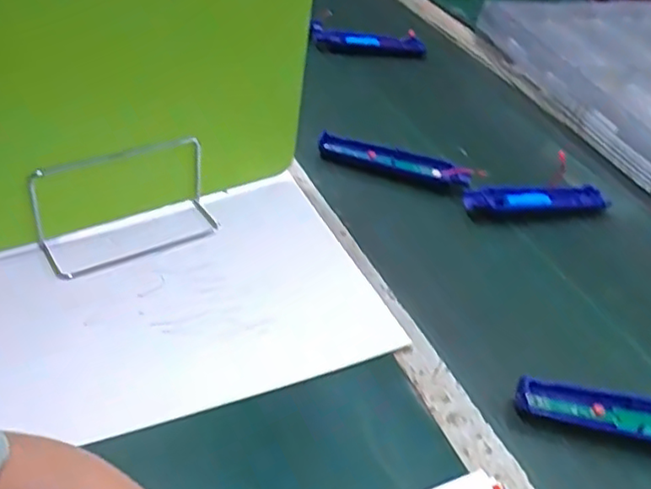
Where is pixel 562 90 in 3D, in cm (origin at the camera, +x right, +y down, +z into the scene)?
(32.8, -21.3, 89.0)

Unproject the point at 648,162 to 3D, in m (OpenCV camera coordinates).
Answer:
(0.396, -0.101, 0.791)

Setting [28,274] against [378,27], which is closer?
[28,274]

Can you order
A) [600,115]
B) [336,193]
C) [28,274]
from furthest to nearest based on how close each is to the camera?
[600,115], [336,193], [28,274]

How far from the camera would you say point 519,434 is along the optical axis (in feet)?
1.640

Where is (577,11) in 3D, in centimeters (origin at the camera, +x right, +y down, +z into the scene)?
(45.7, -42.3, 116.9)

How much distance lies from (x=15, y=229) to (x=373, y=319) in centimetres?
37.1

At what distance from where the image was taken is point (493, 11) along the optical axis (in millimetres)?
1011

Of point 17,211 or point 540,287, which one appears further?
point 540,287

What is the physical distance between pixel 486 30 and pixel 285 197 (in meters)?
0.538

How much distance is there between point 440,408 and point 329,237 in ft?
0.821

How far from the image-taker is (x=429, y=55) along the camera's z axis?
100.7 cm

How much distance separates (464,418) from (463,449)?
26 millimetres

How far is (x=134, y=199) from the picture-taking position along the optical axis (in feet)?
2.162

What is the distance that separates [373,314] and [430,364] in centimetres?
20.1

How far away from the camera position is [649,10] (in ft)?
3.727

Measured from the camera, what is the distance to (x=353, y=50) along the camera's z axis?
98.9cm

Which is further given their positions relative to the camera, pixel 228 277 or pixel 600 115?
pixel 600 115

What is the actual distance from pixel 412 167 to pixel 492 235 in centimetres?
11.6

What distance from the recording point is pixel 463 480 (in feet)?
1.418

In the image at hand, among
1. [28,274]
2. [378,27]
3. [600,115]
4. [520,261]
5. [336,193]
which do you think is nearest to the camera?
[28,274]

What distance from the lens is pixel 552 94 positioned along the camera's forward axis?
2.949 ft

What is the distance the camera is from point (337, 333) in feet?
2.302
